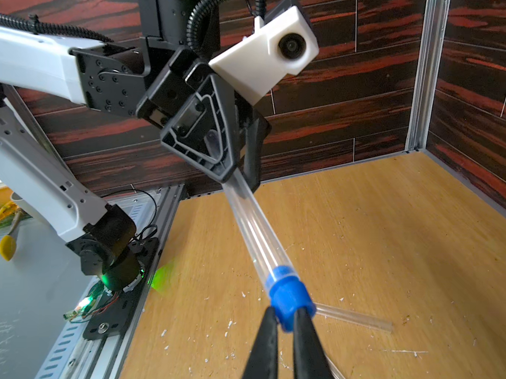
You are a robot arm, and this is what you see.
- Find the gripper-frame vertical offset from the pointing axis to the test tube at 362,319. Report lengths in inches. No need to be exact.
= 10 down
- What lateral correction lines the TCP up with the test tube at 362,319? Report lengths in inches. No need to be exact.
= 5 right
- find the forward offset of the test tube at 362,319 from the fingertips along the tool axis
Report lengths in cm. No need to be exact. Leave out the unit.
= 18
